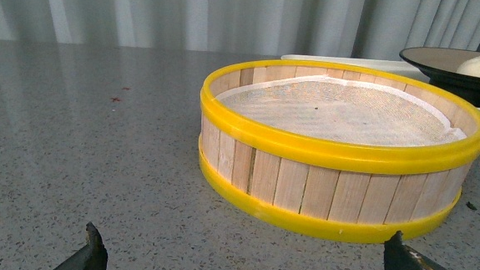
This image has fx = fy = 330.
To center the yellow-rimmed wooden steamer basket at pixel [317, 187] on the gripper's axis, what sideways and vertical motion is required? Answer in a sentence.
The gripper should go 2.2 inches right and 1.4 inches down.
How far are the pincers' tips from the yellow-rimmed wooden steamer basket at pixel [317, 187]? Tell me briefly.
roughly 4.5 inches
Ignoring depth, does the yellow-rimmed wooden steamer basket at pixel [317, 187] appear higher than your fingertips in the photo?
Yes.
